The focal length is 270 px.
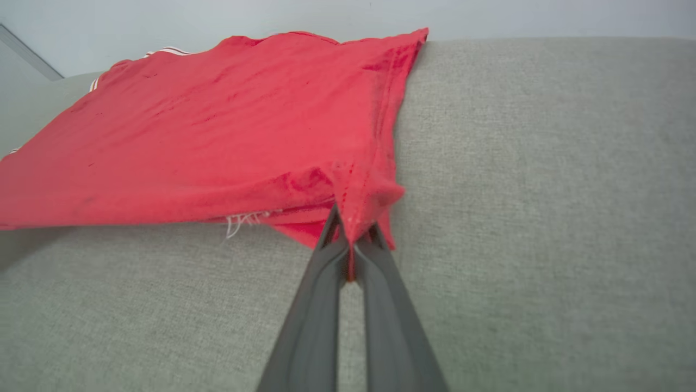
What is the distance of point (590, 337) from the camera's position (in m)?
0.11

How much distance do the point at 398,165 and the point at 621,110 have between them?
6.41 inches

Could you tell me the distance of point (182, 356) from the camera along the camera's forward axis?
13.7 cm

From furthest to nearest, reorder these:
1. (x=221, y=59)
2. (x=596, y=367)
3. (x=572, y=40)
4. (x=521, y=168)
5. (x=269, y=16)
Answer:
(x=269, y=16) → (x=221, y=59) → (x=572, y=40) → (x=521, y=168) → (x=596, y=367)

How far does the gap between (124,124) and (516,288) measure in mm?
362

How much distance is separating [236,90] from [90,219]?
0.539 feet

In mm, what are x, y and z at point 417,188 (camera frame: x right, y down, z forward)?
(44, -3, 166)

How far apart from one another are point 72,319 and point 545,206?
0.975 feet

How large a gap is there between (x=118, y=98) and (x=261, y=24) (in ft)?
0.89

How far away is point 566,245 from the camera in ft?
0.44

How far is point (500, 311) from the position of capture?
0.12 metres

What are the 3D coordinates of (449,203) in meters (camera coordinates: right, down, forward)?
(0.060, 0.006, 0.157)

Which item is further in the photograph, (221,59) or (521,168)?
(221,59)

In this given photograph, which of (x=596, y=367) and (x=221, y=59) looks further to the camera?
(x=221, y=59)

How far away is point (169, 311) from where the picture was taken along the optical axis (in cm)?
15.1

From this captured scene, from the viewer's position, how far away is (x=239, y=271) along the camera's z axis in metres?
0.15

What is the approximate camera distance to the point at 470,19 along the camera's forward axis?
39.5cm

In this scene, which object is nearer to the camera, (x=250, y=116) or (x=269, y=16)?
(x=250, y=116)

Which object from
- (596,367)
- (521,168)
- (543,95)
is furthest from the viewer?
(543,95)

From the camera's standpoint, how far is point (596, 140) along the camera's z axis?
0.547ft

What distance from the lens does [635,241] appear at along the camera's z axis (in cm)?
13.0

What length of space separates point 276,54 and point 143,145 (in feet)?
0.56

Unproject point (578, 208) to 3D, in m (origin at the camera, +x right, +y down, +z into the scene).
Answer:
(0.129, 0.009, 0.144)
